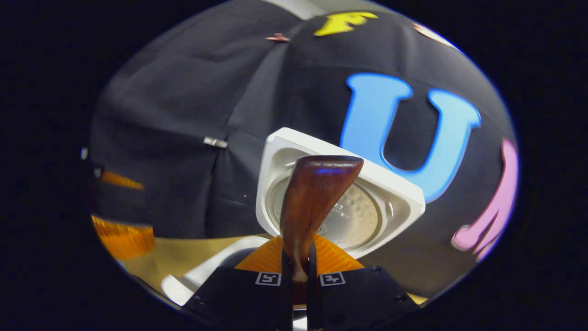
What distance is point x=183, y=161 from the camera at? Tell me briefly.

I'd estimate 49.8 cm.

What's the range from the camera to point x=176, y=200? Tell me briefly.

I'd say 51.0 cm.

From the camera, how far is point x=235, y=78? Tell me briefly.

Estimated at 47.2 cm.

